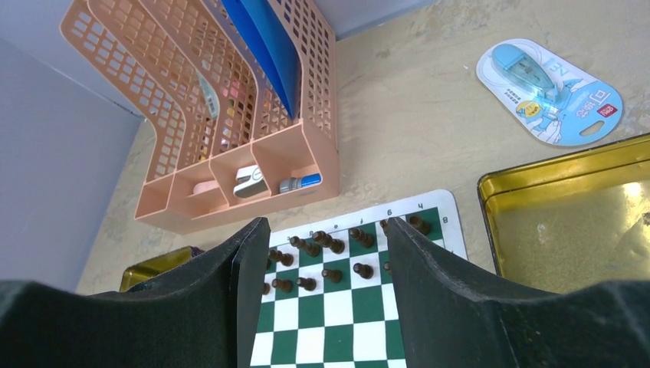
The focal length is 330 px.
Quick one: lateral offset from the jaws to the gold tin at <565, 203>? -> About 0.21 m right, I think.
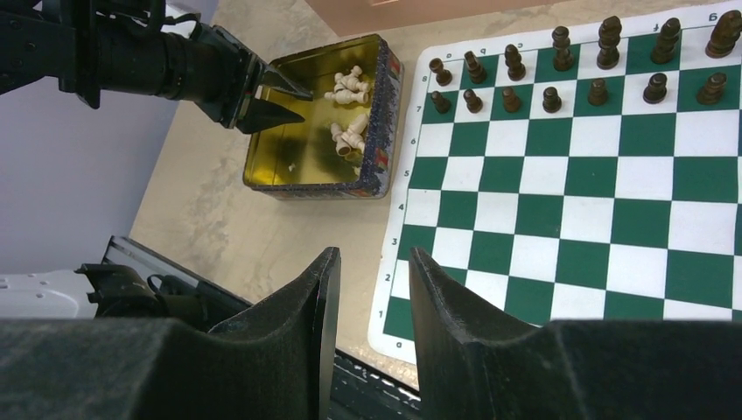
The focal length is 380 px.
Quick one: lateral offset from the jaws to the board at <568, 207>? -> About 0.16 m right, I think.
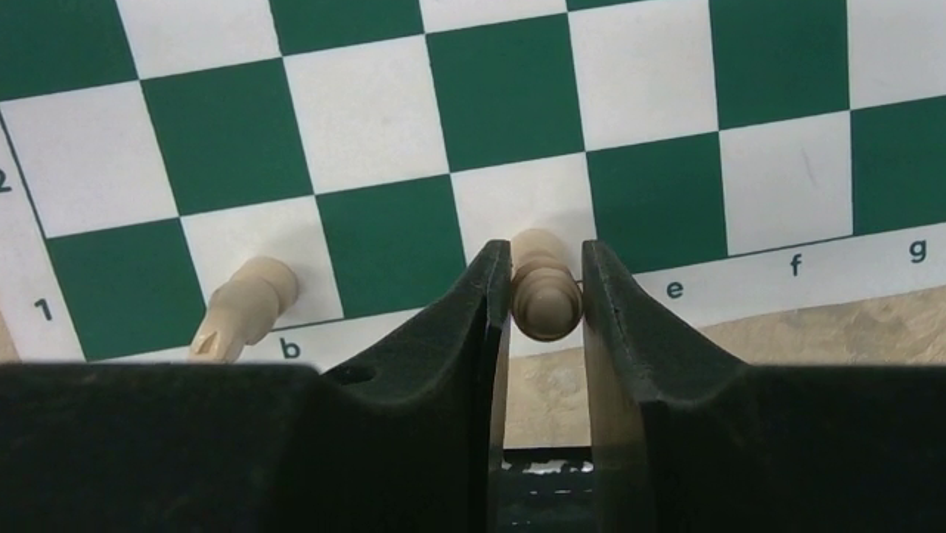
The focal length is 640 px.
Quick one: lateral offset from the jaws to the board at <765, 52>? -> About 0.06 m right, I think.
